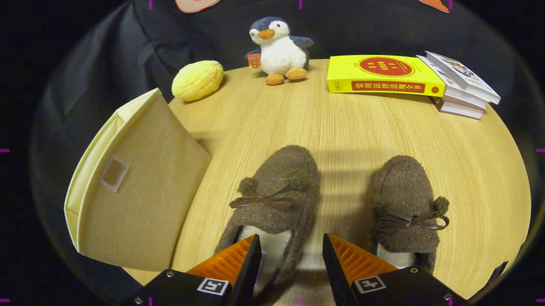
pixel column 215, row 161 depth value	31.9 centimetres
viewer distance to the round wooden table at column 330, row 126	30.4 centimetres
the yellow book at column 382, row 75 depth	29.1 centimetres
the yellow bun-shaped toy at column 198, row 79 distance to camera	44.1 centimetres
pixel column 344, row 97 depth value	34.9 centimetres
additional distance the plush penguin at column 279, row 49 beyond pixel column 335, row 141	10.0 centimetres
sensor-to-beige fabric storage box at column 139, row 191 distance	17.9 centimetres
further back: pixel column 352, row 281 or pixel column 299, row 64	pixel column 299, row 64
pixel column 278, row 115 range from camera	35.8 centimetres
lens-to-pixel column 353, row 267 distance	7.4 centimetres
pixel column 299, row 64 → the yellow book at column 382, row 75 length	20.7 centimetres
